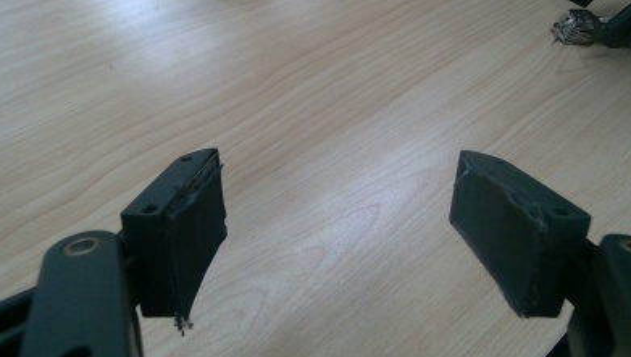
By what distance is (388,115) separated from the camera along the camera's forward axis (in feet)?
0.761

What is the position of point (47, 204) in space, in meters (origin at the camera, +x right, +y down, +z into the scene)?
(-0.152, 0.015, 0.197)

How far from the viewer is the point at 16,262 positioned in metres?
0.179

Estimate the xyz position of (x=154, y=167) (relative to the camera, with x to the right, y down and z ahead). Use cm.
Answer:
(-9.7, -0.7, 21.1)

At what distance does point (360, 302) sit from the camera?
168 millimetres

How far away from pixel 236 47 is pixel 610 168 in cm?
26.5

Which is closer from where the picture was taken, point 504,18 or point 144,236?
point 144,236

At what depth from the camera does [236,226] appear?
190mm

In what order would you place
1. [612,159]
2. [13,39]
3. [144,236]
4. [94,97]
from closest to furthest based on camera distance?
1. [144,236]
2. [612,159]
3. [94,97]
4. [13,39]

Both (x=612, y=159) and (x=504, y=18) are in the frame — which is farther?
(x=504, y=18)

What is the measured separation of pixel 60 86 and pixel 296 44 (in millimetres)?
173

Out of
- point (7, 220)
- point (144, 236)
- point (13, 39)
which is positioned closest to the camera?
point (144, 236)

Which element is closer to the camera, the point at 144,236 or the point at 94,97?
the point at 144,236

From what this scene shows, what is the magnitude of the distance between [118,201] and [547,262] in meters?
0.204

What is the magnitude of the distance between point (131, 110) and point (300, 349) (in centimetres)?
18.8

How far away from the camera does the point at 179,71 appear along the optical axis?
256mm

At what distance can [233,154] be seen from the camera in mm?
216

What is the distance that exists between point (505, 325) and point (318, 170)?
12.3 cm

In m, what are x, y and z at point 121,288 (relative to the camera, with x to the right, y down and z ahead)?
(-0.034, 0.019, 0.061)

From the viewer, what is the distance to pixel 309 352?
15.6 centimetres

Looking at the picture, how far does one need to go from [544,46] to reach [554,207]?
0.259 m

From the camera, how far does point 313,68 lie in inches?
10.15

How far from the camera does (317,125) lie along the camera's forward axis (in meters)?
0.228
